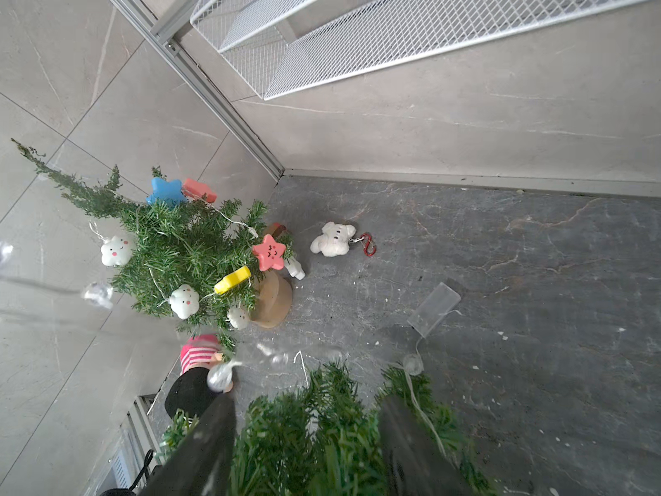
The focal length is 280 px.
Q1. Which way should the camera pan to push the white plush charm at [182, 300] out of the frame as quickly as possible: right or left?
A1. right

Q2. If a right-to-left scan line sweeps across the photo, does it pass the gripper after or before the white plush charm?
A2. before

